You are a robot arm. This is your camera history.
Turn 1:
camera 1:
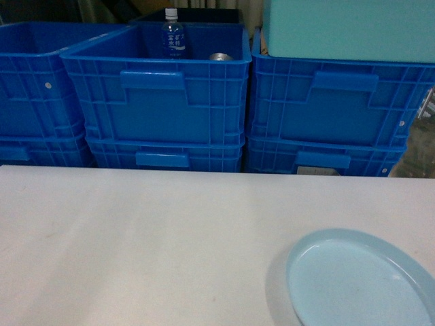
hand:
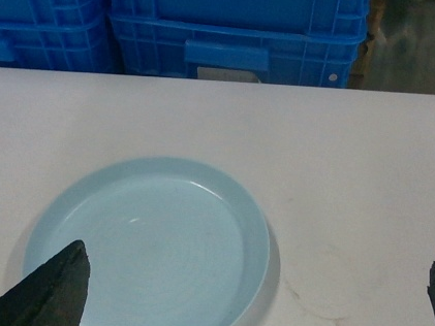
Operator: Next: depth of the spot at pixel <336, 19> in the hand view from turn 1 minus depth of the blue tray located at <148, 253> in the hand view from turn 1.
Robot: 14.0 cm
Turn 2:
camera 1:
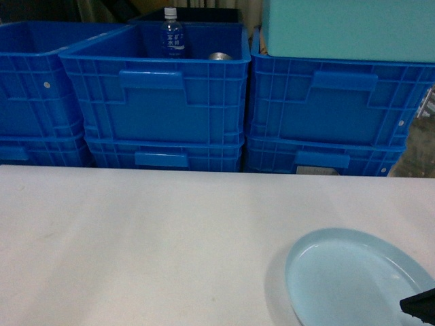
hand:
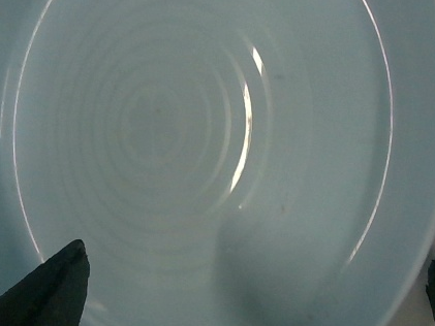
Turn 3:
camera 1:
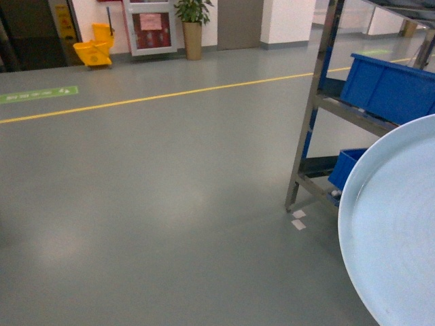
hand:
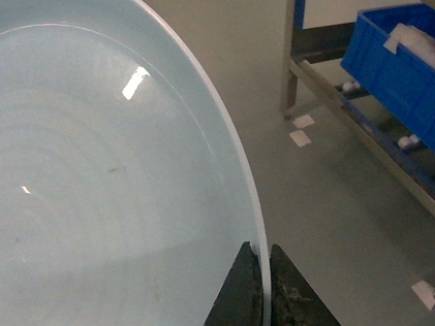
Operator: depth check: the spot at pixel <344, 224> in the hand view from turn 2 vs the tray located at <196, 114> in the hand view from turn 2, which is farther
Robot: the tray located at <196, 114> in the hand view from turn 2
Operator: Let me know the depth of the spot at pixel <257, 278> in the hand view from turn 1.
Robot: 30.9 cm
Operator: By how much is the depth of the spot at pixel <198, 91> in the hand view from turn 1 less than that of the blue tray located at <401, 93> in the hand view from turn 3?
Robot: 55.4 cm
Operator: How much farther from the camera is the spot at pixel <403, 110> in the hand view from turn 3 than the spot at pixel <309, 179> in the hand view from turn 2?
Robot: 94.7 cm
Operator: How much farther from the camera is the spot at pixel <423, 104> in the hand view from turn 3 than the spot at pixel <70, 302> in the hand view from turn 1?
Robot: 91.1 cm
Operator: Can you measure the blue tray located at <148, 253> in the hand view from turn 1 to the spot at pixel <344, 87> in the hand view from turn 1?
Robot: 35.2 cm
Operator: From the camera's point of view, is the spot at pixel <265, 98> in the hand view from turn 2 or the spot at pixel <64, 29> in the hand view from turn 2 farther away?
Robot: the spot at pixel <64, 29> in the hand view from turn 2
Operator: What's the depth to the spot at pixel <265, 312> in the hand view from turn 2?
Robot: 11.7 cm
